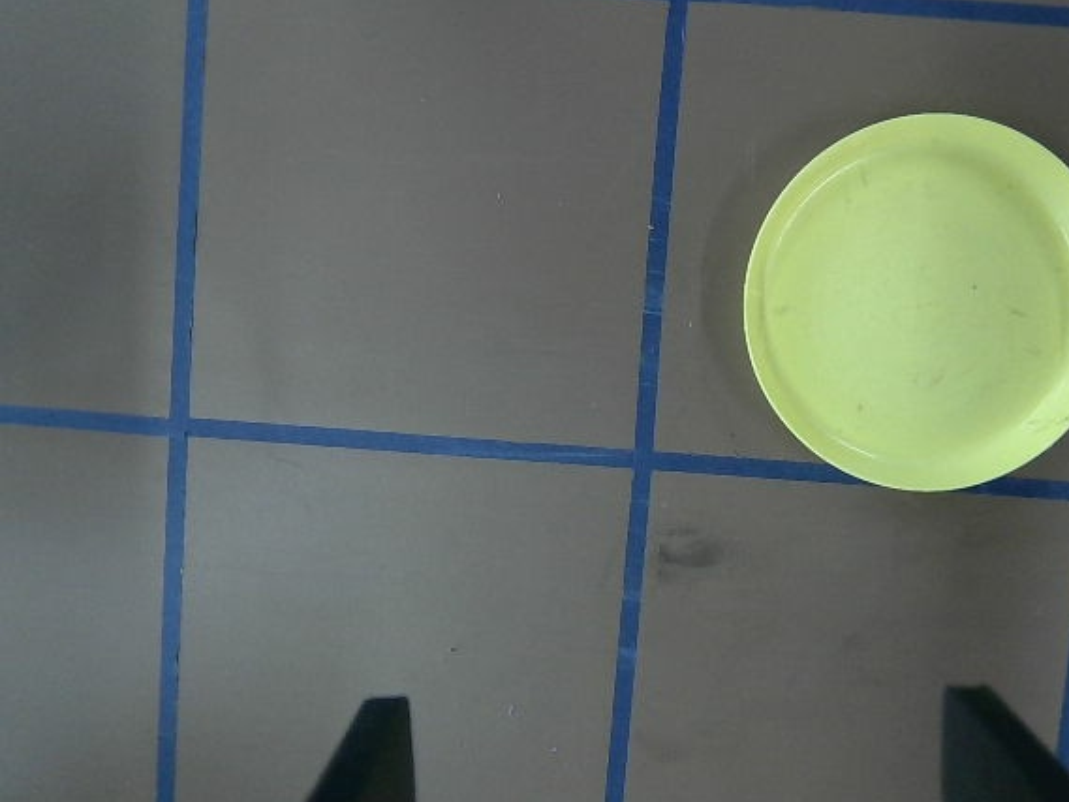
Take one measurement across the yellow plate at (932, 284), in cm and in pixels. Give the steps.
Actual size ≈ 18.6 cm
Edges: (931, 115), (931, 489)
Size in pixels = 489 - 115 = 374 px
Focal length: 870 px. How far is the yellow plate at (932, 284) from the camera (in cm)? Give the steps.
Distance = focal length · actual size / size in pixels = 870 · 18.6 / 374 = 43.3 cm
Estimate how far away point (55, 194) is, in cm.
44.7
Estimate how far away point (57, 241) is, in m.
0.449
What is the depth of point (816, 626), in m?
0.460
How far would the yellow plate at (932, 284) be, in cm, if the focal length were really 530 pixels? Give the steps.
Distance = focal length · actual size / size in pixels = 530 · 18.6 / 374 = 26.4 cm
